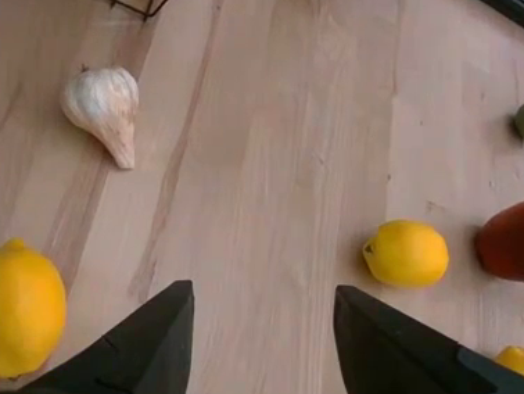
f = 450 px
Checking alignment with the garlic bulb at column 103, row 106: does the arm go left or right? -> My answer: left.
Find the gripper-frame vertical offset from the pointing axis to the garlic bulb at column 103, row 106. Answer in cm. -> The gripper should go 2.6 centimetres up.
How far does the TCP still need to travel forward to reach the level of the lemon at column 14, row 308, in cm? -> Something like 9.2 centimetres.
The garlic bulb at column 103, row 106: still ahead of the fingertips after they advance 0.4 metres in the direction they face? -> no
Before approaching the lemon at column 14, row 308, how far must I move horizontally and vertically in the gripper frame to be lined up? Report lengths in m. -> The gripper should go 0.113 metres left and 0.059 metres down.
